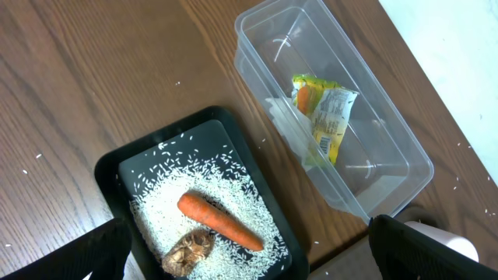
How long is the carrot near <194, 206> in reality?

13.1 cm

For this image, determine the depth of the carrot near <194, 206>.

33.2 cm

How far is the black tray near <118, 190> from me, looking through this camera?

33.7 cm

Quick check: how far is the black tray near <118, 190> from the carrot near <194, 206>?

10.6 cm

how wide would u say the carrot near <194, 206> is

2.5 cm

